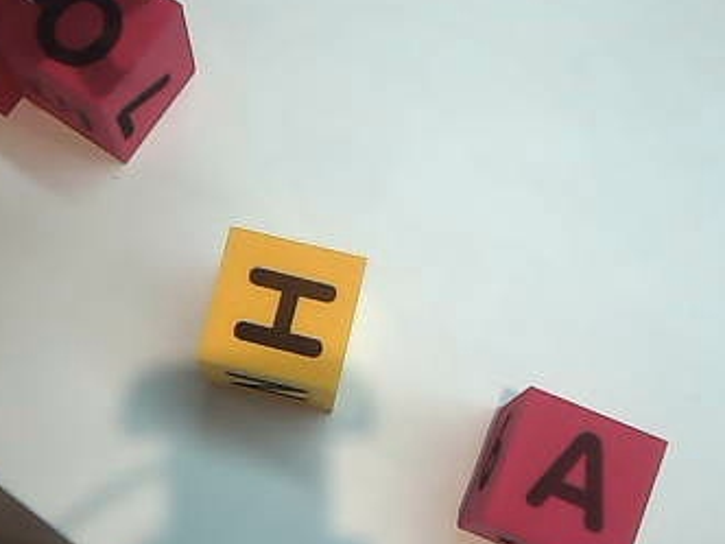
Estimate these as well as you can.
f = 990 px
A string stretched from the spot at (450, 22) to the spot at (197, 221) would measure 13.8 cm.
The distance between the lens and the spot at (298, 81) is 42.2 cm.
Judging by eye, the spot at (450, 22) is 43.4 cm from the camera.
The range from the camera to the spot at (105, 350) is 38.5 cm.
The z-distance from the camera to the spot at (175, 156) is 40.9 cm.
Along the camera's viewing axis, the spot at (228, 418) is 38.2 cm out.
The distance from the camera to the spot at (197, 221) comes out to 40.2 cm.
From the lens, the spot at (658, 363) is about 40.0 cm away.
